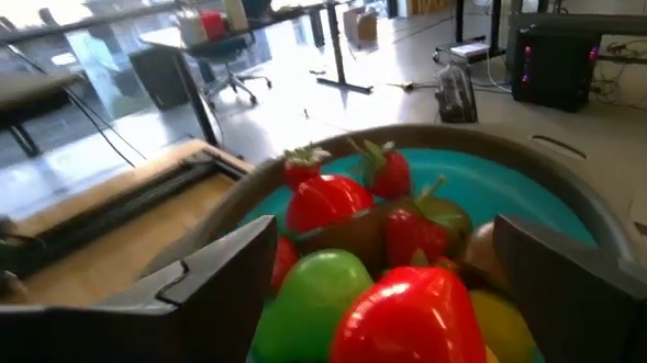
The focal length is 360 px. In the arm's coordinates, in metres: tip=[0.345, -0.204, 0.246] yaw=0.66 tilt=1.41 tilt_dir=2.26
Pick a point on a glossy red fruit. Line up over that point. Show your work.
Glossy red fruit: at (409, 324)
Where the gripper would land: (404, 300)
Error right in the image ~ 0.001 m
Error up in the image ~ -0.008 m
Image right, in the arm's axes = (cos(yaw), sin(yaw)) = (cos(0.66), sin(0.66)) = (0.790, 0.613)
Image up, in the arm's axes = (-sin(yaw), cos(yaw)) = (-0.613, 0.790)
Move = error right * image right + error up * image up = 0.001 * (0.790, 0.613) + (-0.008) * (-0.613, 0.790) = (0.006, -0.006) m
Goal = tip + move = (0.345, -0.204) + (0.006, -0.006) = (0.351, -0.210) m
Distance to move = sqrt(0.006**2 + (-0.006)**2) = 0.008 m
Lined up already (within 0.02 m)? 0.008 < 0.02, so yes
